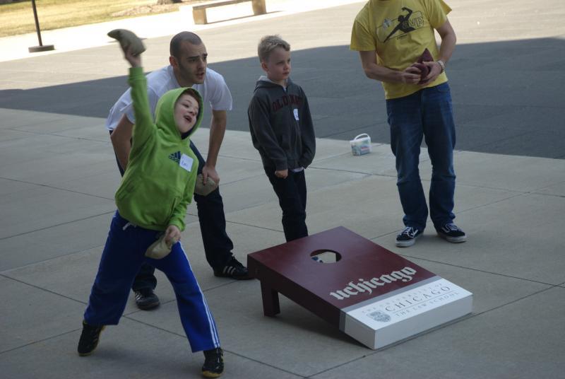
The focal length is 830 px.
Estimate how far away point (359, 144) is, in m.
9.445
